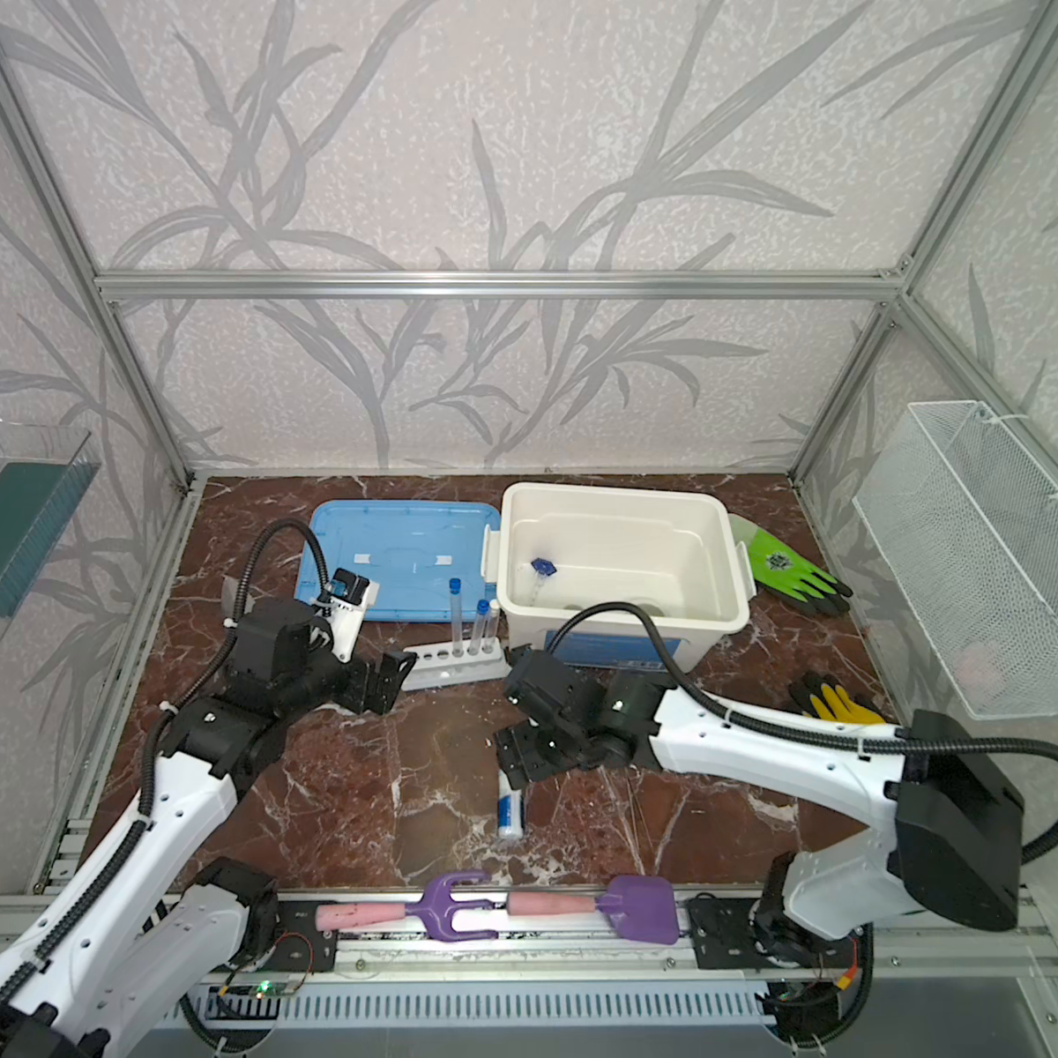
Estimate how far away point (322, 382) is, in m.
1.14
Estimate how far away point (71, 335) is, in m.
0.95
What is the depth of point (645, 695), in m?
0.58
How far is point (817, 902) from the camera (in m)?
0.60
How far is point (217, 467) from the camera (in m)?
1.28
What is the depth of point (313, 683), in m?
0.65
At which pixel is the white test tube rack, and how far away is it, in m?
(451, 663), 0.947 m
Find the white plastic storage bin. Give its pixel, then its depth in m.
(556, 550), 1.087 m
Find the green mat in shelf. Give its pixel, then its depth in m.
(15, 526), 0.672 m
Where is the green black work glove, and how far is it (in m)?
(776, 565), 1.094 m
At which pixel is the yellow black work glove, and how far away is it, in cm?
(817, 695), 92.9 cm
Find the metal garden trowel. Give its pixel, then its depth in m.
(229, 584), 1.108 m
